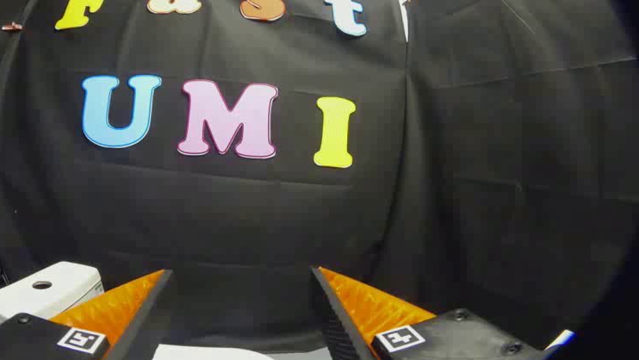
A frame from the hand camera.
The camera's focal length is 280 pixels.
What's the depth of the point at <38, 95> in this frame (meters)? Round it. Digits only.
0.64
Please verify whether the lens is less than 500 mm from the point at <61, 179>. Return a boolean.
false
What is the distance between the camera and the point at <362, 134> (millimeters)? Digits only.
1108
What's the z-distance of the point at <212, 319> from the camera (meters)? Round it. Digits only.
1.02
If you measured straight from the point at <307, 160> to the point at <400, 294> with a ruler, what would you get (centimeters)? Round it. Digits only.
81
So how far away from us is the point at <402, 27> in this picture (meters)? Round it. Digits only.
1.16
